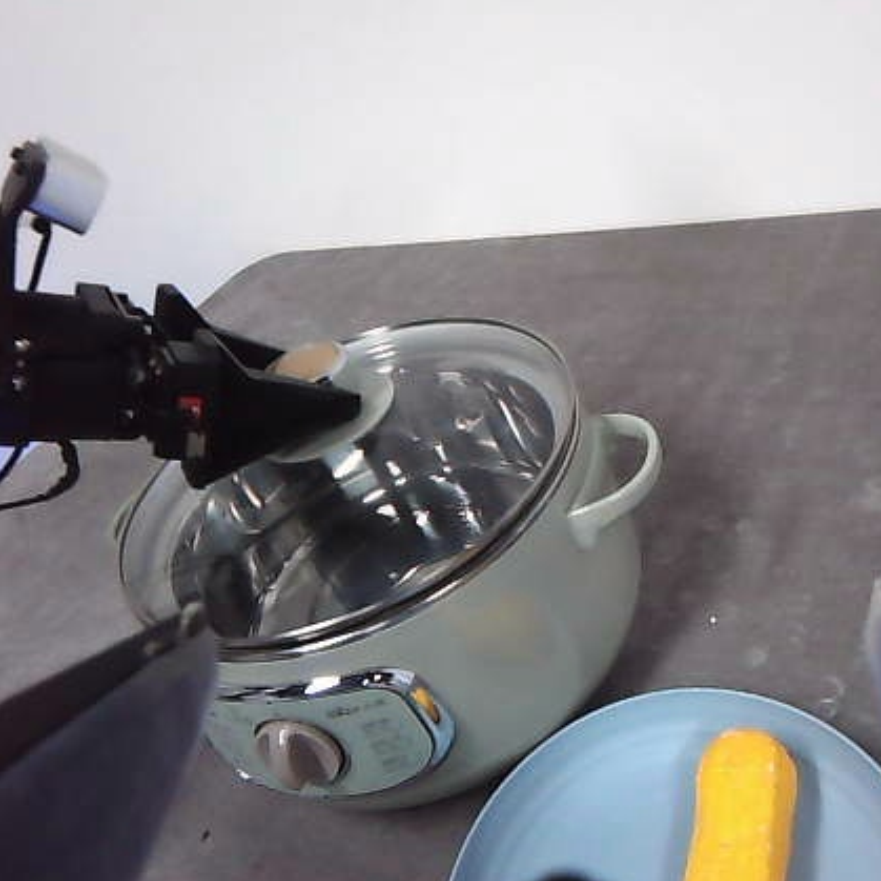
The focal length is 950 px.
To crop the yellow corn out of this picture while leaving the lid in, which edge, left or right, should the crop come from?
right
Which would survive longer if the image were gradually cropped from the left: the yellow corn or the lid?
the yellow corn
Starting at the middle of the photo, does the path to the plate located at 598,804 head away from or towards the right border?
towards
